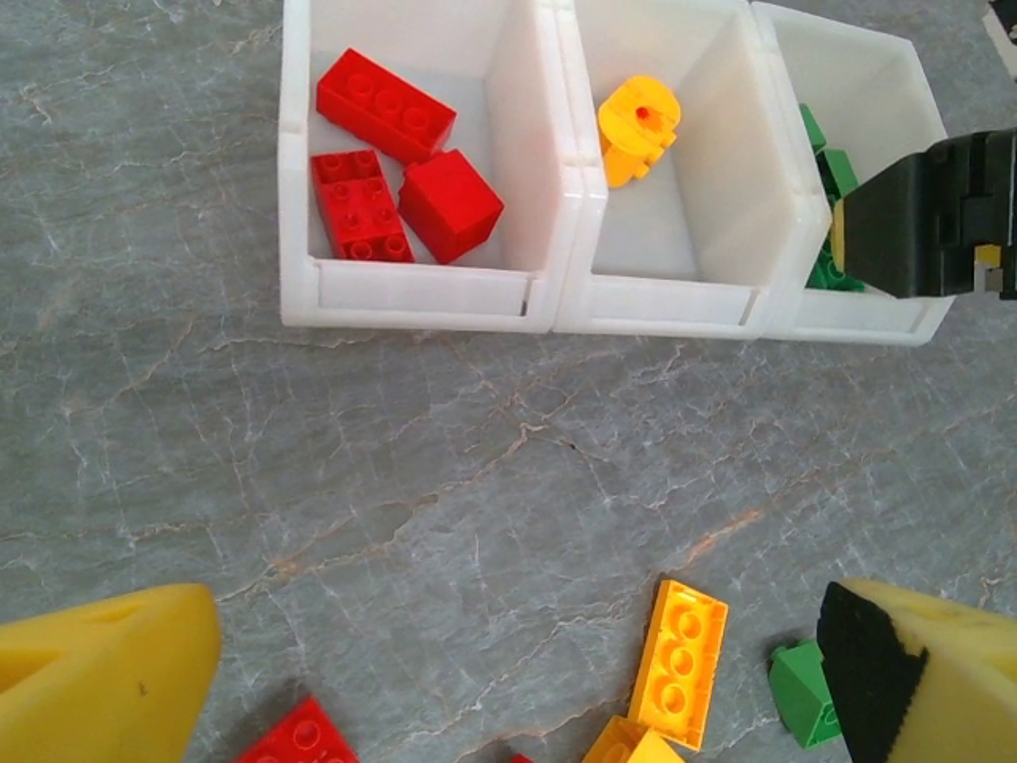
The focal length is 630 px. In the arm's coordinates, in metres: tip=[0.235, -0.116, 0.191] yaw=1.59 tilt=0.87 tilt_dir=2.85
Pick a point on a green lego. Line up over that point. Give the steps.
Green lego: pixel (800, 690)
Spot straight below the gripper: (362, 621)
Gap right in the picture ≈ 0.195 m
Gap up in the picture ≈ -0.031 m
Picture right, in the arm's axes = (cos(yaw), sin(yaw)) = (cos(1.59), sin(1.59)) = (-0.019, 1.000)
Picture up, in the arm's axes = (-sin(yaw), cos(yaw)) = (-1.000, -0.019)
Move = gap right × picture right + gap up × picture up = 0.195 × (-0.019, 1.000) + (-0.031) × (-1.000, -0.019) = (0.027, 0.196) m
Goal = tip + move = (0.235, -0.116) + (0.027, 0.196) = (0.262, 0.080) m
Distance to move = √(0.027² + 0.196²) = 0.198 m
Lined up before the move (within 0.02 m)? 0.198 ≥ 0.02, so no
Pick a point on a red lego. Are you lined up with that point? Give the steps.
Red lego: pixel (361, 96)
Spot straight below the gripper: (362, 621)
Gap right in the picture ≈ -0.022 m
Gap up in the picture ≈ 0.241 m
Picture right, in the arm's axes = (cos(yaw), sin(yaw)) = (cos(1.59), sin(1.59)) = (-0.019, 1.000)
Picture up, in the arm's axes = (-sin(yaw), cos(yaw)) = (-1.000, -0.019)
Move = gap right × picture right + gap up × picture up = -0.022 × (-0.019, 1.000) + 0.241 × (-1.000, -0.019) = (-0.241, -0.027) m
Goal = tip + move = (0.235, -0.116) + (-0.241, -0.027) = (-0.006, -0.143) m
Distance to move = √((-0.241)² + (-0.027)²) = 0.243 m
Lined up (within 0.02 m)? 0.243 ≥ 0.02, so no
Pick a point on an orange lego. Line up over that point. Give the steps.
Orange lego: pixel (687, 627)
Spot straight below the gripper: (362, 621)
Gap right in the picture ≈ 0.145 m
Gap up in the picture ≈ -0.004 m
Picture right, in the arm's axes = (cos(yaw), sin(yaw)) = (cos(1.59), sin(1.59)) = (-0.019, 1.000)
Picture up, in the arm's axes = (-sin(yaw), cos(yaw)) = (-1.000, -0.019)
Move = gap right × picture right + gap up × picture up = 0.145 × (-0.019, 1.000) + (-0.004) × (-1.000, -0.019) = (0.001, 0.145) m
Goal = tip + move = (0.235, -0.116) + (0.001, 0.145) = (0.236, 0.029) m
Distance to move = √(0.001² + 0.145²) = 0.145 m
Lined up before the move (within 0.02 m)? 0.145 ≥ 0.02, so no
